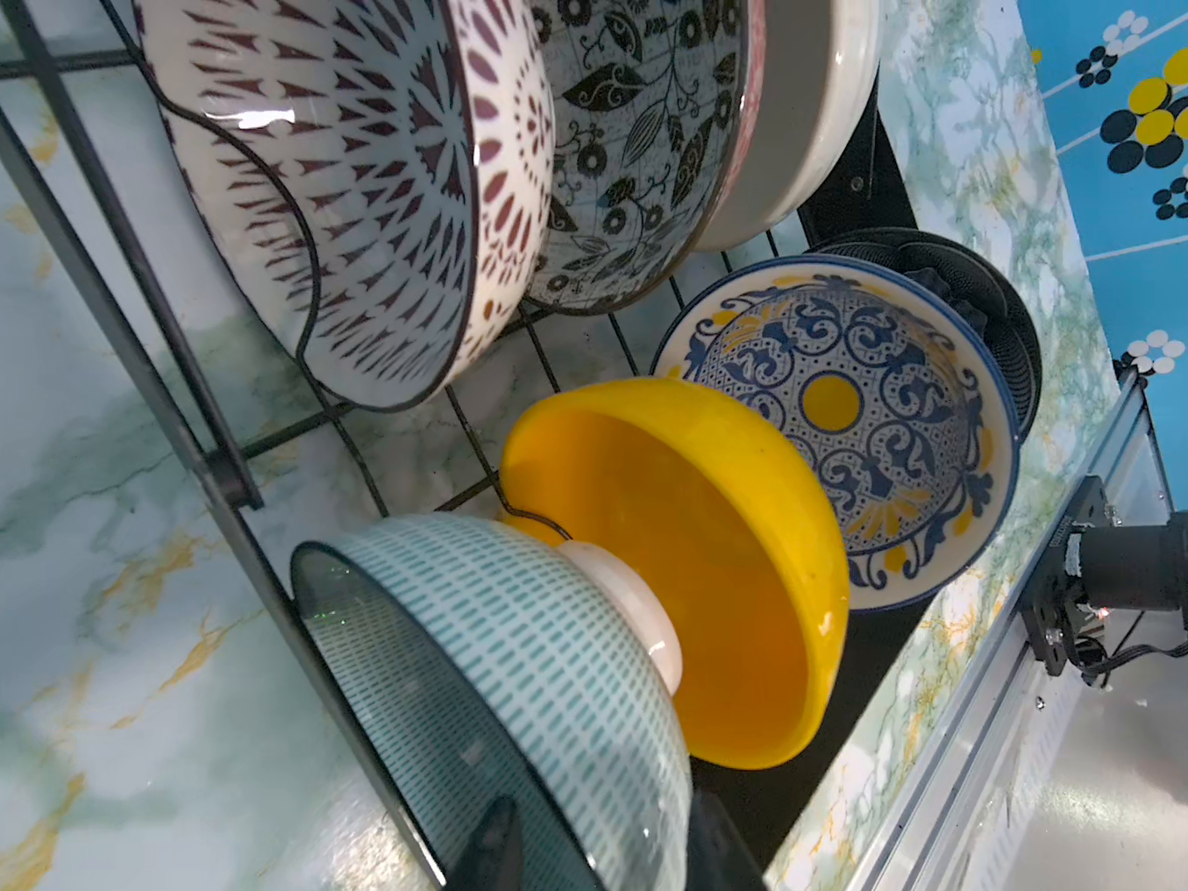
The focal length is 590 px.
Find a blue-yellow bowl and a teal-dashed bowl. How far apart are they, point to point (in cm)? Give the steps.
Blue-yellow bowl: at (899, 427), depth ~ 22.4 cm
Teal-dashed bowl: at (500, 654), depth ~ 10.0 cm
Gap across the image ~ 14.1 cm
Depth gap = 22.4 - 10.0 = 12.4 cm
Total distance = sqrt(gap across the image**2 + depth gap**2) = sqrt(14.1**2 + 12.4**2) = 18.8 cm
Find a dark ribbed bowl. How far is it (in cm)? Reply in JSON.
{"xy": [1000, 301], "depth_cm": 21.0}
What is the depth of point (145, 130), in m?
0.160
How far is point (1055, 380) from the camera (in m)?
0.523
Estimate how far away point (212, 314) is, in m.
0.166
